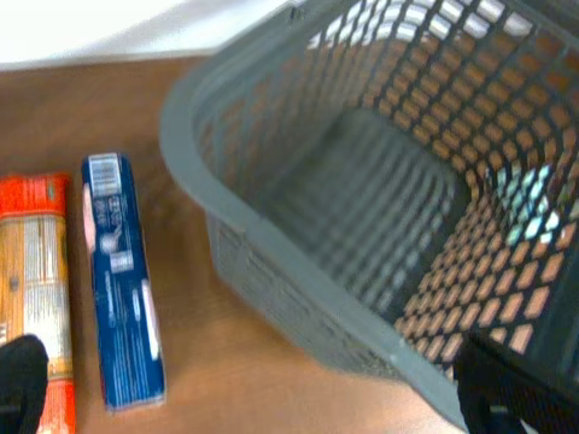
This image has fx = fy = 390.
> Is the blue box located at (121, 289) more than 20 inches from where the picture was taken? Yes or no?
No.
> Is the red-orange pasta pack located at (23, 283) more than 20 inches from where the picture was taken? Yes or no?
No.
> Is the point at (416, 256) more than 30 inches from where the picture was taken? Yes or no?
No.
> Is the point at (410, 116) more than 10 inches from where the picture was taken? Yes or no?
Yes.
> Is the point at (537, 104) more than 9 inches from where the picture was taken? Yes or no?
Yes.
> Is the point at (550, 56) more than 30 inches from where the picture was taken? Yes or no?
No.
